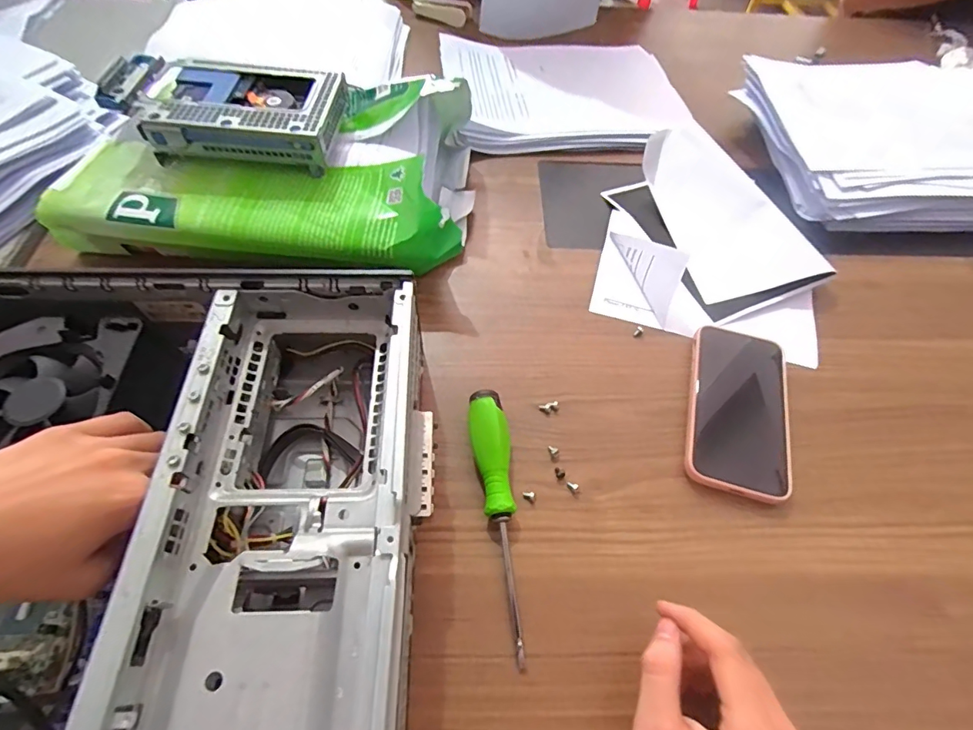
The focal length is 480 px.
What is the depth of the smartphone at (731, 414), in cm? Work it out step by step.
Edge pixels: (749, 335), (736, 493)
True span across the line of sight ≈ 13.2 cm
Apparent span = √((749 − 736)² + (493 − 335)²) = 159 px
Distance = focal length × true span ÷ apparent span = 480 × 13.2 ÷ 159 = 39.8 cm
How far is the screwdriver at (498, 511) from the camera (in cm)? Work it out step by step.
Edge pixels: (482, 390), (523, 672)
True span across the line of sight ≈ 20.2 cm
Apparent span = √((523 − 482)² + (672 − 390)²) = 285 px
Distance = focal length × true span ÷ apparent span = 480 × 20.2 ÷ 285 = 34.0 cm
